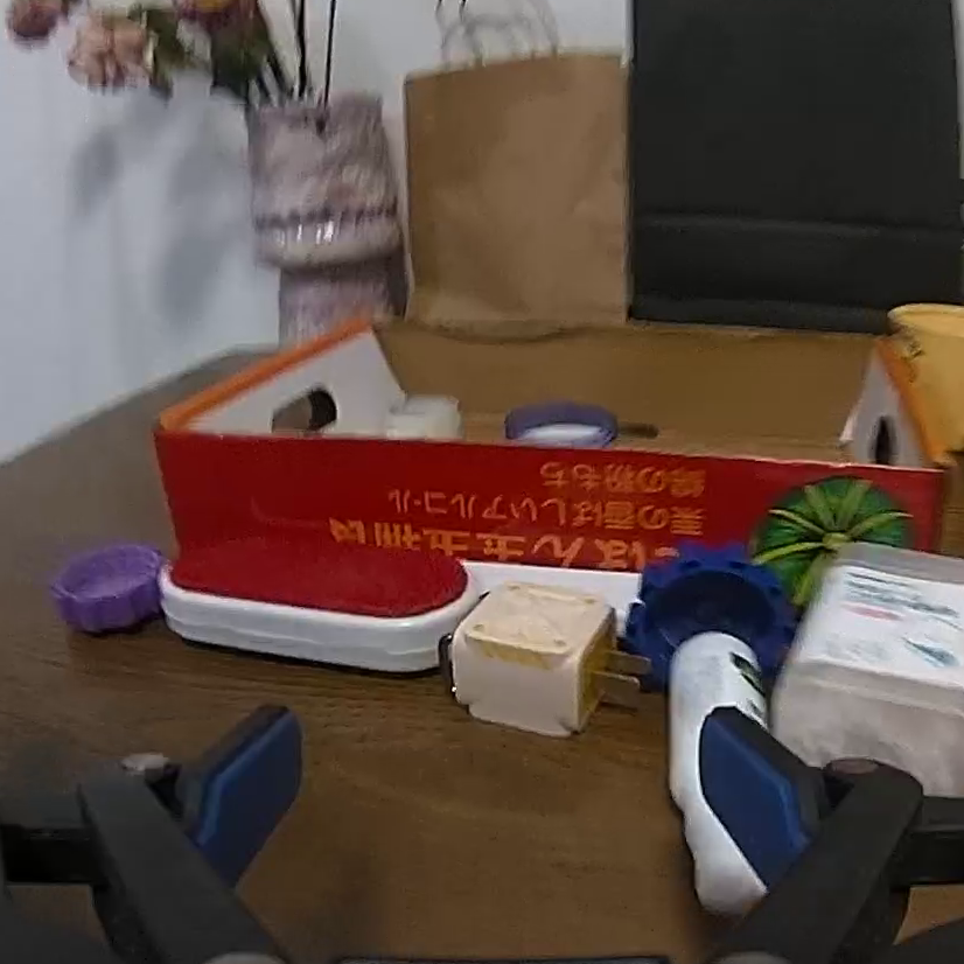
[request] Does the blue gear cap seen at (717, 602) fall inside the left half of the frame?
(a) no
(b) yes
[reply] (a)
[request] If a cursor moved straight across the picture from left to right, would it pass the cream plug adapter seen at (536, 656) before the blue gear cap seen at (717, 602)?
(a) yes
(b) no
[reply] (a)
[request] Which side, right or left, should the arm veer to avoid clipping the white tube seen at (710, 677)?
(a) left
(b) right
[reply] (a)
[request] Camera's view: is leftward or rightward the way to push the white tube seen at (710, 677) so it ends up touching the cream plug adapter seen at (536, 656)?
(a) rightward
(b) leftward
[reply] (b)
